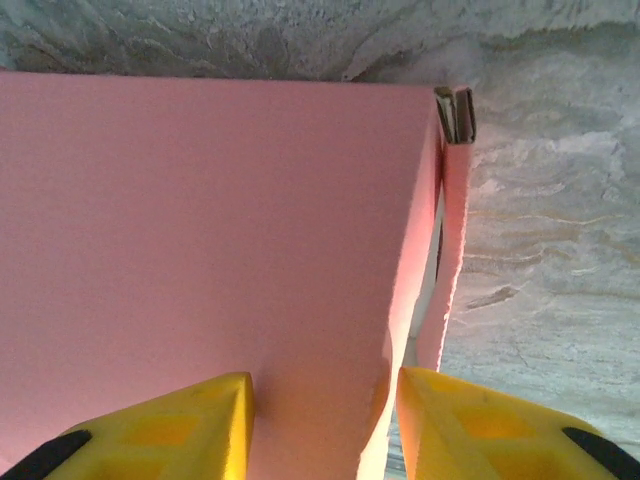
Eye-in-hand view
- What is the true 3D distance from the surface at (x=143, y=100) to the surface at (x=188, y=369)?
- 0.081 m or so.
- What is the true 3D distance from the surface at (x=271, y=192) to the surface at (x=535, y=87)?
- 0.071 m or so.
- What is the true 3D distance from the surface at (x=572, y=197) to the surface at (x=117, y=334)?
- 0.137 m or so.
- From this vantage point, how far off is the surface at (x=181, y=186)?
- Depth: 0.109 m.
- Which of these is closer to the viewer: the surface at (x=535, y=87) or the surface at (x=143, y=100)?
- The surface at (x=535, y=87), it seems.
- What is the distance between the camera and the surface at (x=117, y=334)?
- It's about 0.110 m away.
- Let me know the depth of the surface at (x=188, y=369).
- Somewhere near 0.102 m.
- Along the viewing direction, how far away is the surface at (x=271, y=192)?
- Somewhere near 0.100 m.
